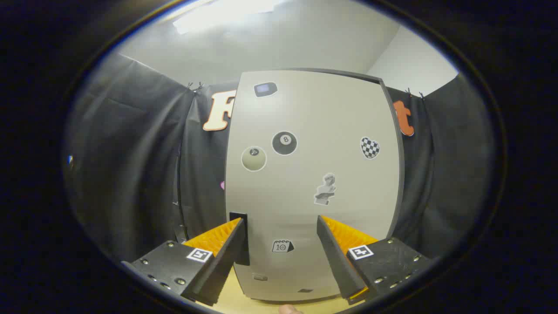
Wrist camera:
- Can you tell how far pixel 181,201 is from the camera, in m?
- Looks like 0.734 m.
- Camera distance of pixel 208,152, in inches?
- Approximately 29.3 in.
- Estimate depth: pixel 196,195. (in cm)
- 72.8 cm, roughly.
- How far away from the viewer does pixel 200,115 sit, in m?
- It's roughly 0.779 m from the lens.
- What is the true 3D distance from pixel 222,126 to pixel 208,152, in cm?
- About 18.7 cm, straight-line.
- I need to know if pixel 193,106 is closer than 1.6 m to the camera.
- yes
